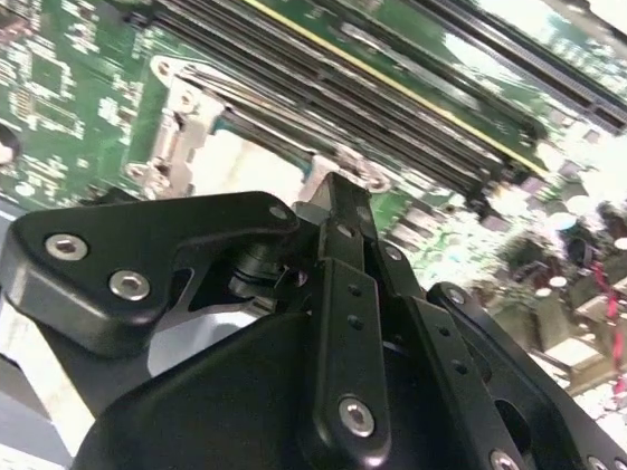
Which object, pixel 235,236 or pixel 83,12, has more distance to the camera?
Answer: Pixel 83,12
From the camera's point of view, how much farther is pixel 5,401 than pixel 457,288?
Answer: ~56 mm
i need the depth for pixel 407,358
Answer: ~95 mm
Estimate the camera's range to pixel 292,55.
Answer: ~153 mm
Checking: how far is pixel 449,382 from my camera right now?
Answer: ~81 mm
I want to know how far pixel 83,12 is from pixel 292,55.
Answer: ~81 mm
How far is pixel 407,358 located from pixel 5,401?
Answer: ~178 mm
